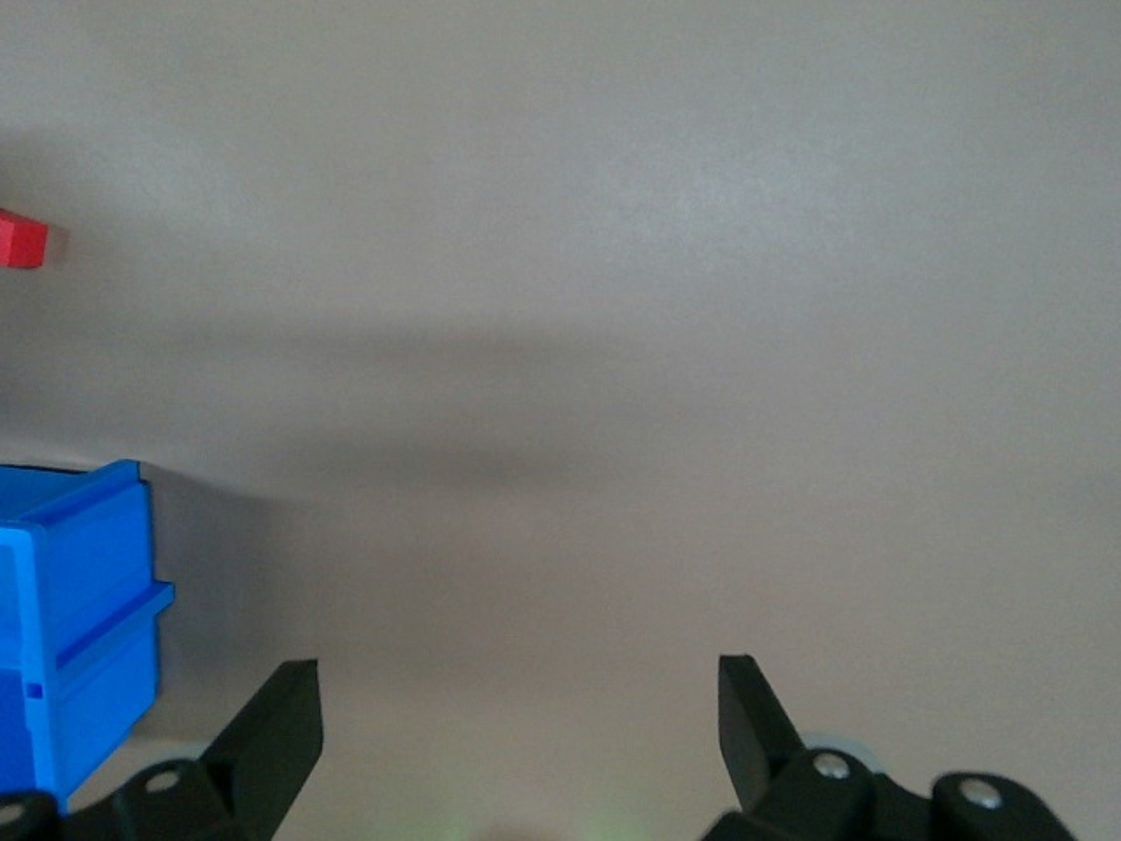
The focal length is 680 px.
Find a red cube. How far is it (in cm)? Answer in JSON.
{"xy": [20, 239], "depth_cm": 52.4}
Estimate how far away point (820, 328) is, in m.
0.527
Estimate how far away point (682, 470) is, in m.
0.563
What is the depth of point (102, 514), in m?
0.538
